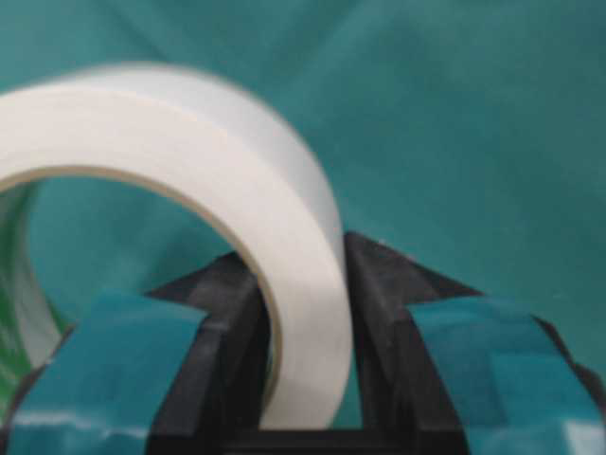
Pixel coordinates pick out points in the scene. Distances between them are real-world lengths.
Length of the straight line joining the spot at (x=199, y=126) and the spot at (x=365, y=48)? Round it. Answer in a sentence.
I'd say 25 cm.
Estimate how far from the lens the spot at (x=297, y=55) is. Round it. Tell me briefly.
Maybe 34 cm.
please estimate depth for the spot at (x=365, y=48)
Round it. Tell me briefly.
Estimated at 34 cm.
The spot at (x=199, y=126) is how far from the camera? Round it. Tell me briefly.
Approximately 11 cm.
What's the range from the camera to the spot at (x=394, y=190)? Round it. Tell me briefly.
Somewhere near 35 cm.
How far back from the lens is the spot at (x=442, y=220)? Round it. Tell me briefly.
Roughly 34 cm.
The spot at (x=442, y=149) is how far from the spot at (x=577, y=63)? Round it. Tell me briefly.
roughly 8 cm
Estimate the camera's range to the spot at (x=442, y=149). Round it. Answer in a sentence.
The depth is 34 cm.
